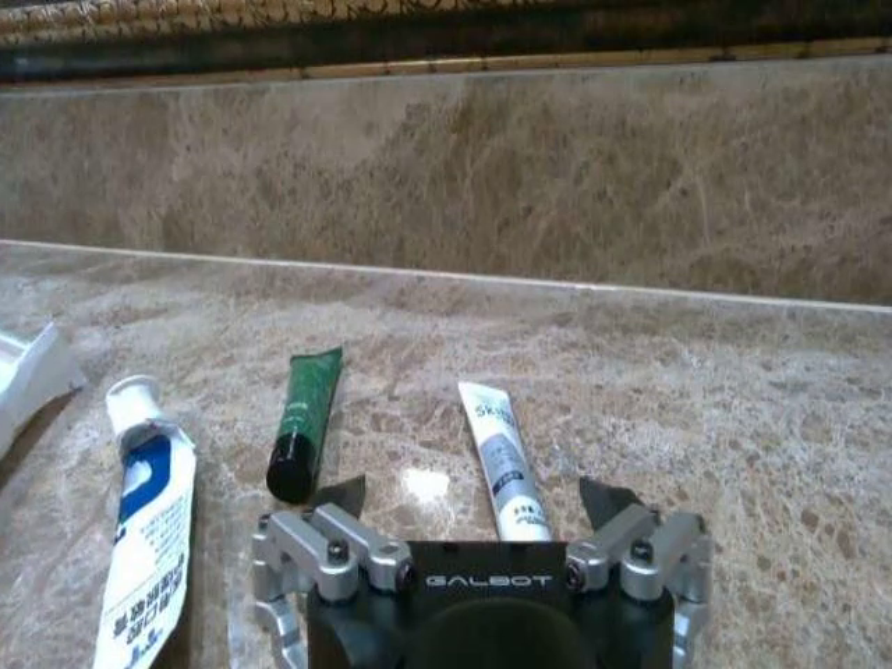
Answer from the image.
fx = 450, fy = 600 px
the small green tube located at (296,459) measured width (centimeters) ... 2.5
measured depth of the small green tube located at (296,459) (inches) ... 9.5
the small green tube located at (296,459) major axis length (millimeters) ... 89
